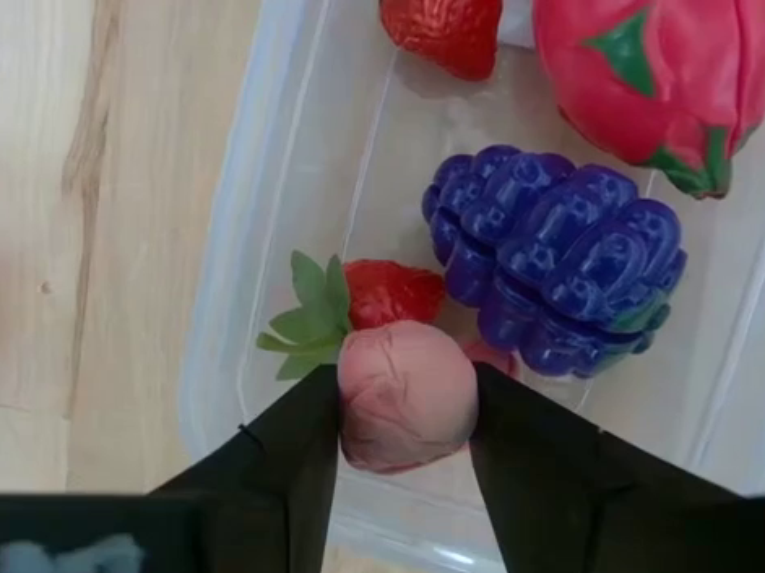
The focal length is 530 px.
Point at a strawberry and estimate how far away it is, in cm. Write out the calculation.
Location: (442, 30)
Endpoints: (392, 40), (496, 40)
Size in the image = 496 - 392 = 104 px
Actual size: about 2.7 cm
Depth = focal length * actual size / size in the image = 530 * 2.7 / 104 = 13.8 cm
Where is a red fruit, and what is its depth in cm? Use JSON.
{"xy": [397, 291], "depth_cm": 13.3}
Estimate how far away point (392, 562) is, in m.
0.16
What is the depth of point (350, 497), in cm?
16.3
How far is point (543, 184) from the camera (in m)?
0.12
